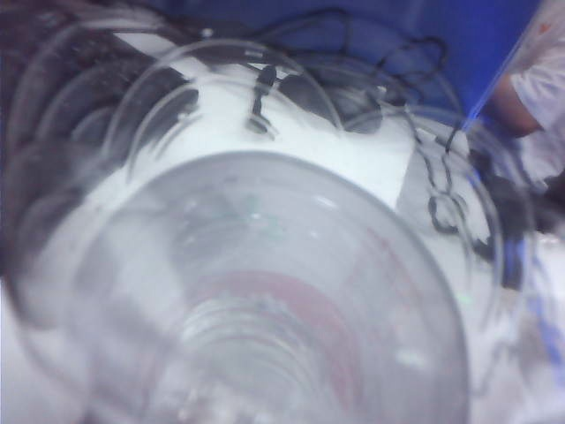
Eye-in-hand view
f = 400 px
Operator: What's the z-distance of the surface at (390, 14) from the camera? A rough figure will do. Write numbers in words.
Robot: Five hundred forty-seven millimetres.
Operator: What's the z-distance of the surface at (306, 109) from the camera? A rough figure will do. Write numbers in words.
Robot: Four hundred seven millimetres.
Operator: What's the z-distance of the surface at (485, 42) from the camera? A rough figure will do. Write numbers in words.
Robot: Five hundred fifty millimetres.
Operator: What's the z-distance of the surface at (470, 79) from the camera? A rough figure will do. Write numbers in words.
Robot: Five hundred eighty millimetres.
Operator: What's the z-distance of the surface at (393, 153) from the camera? A rough figure will do. Write numbers in words.
Robot: Four hundred millimetres.
Operator: What's the z-distance of the surface at (280, 99) from the camera? A rough figure will do. Write numbers in words.
Robot: Four hundred seven millimetres.
Operator: distance camera the surface at (167, 80)
A rough figure will do. Write numbers in words.
Robot: Three hundred twenty-two millimetres.
